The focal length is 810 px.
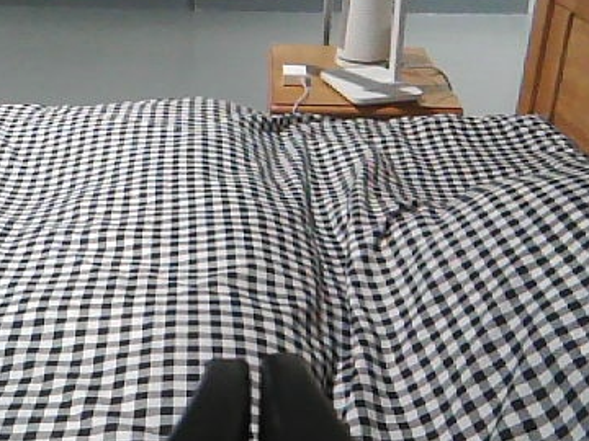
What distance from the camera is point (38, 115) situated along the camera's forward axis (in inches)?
57.11

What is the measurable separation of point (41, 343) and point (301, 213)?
1.402 feet

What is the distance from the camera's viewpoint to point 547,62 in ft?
5.022

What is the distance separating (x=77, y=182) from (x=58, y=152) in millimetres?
152

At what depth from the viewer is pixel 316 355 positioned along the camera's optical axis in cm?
81.2

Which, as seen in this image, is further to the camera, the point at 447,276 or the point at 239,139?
the point at 239,139

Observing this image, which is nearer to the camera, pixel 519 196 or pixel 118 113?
pixel 519 196

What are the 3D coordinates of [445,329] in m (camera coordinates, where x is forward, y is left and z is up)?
(0.805, -0.148, -0.107)

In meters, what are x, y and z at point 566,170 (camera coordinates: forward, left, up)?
(0.897, -0.295, 0.054)

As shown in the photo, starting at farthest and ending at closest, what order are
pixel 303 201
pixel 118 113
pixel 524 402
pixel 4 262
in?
pixel 118 113 → pixel 303 201 → pixel 4 262 → pixel 524 402

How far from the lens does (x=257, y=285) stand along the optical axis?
84.8cm

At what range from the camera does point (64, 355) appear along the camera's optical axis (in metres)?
0.749

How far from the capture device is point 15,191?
1.164 meters

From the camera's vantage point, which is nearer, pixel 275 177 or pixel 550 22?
pixel 275 177

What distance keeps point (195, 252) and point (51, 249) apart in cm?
19.0

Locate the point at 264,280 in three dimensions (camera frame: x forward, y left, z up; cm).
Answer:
(85.7, 3.2, -6.3)

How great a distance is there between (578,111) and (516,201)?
0.640 metres

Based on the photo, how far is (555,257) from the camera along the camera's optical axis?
2.507 ft

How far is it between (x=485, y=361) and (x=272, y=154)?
60.6cm

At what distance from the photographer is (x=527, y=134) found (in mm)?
1433

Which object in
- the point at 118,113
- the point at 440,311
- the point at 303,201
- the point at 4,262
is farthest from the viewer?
the point at 118,113

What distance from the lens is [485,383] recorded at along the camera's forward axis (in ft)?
2.402

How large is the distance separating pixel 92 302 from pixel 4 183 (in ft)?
1.498
